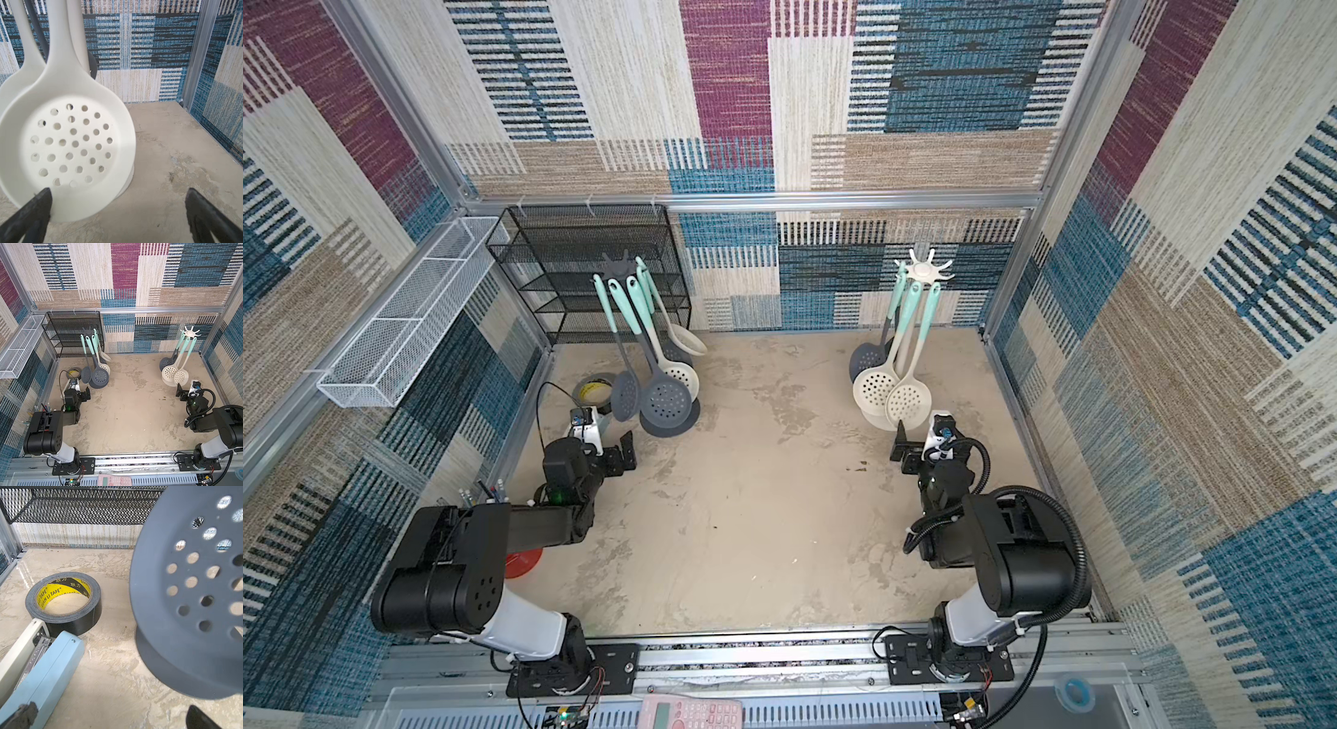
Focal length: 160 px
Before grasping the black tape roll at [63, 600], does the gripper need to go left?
Yes.
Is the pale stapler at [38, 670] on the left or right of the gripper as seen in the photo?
Left.
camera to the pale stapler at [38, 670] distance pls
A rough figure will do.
15 cm.
